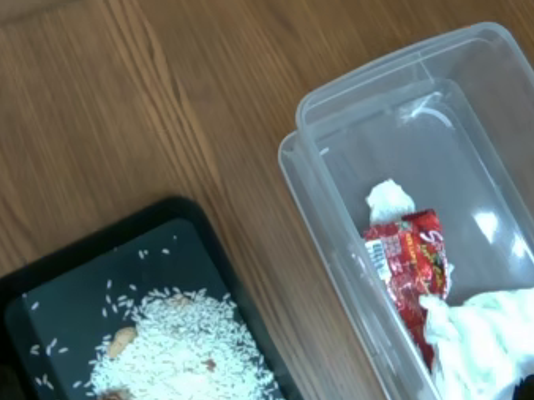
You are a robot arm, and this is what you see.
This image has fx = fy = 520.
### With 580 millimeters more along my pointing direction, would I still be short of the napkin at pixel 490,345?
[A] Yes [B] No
B

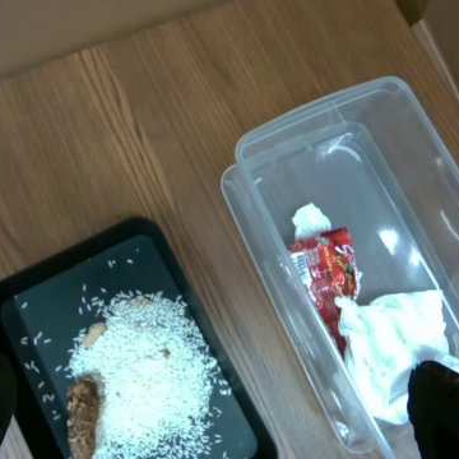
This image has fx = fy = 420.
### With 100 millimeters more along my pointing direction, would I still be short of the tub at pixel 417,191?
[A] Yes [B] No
A

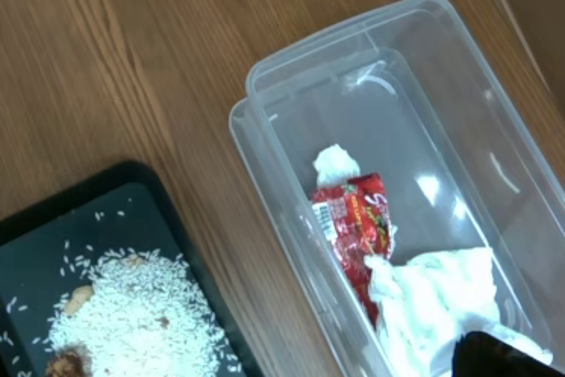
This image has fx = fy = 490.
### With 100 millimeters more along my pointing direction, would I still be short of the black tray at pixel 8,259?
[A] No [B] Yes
B

